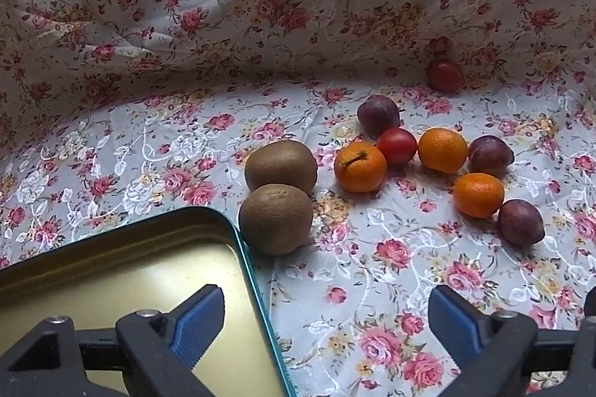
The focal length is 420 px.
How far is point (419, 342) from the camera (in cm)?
27.6
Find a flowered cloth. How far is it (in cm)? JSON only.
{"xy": [93, 41], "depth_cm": 38.9}
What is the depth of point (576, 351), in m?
0.08
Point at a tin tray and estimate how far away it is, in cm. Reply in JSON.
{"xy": [152, 263], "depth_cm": 31.5}
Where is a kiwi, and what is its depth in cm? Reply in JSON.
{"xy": [275, 215], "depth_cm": 28.8}
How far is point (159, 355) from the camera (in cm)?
7.8
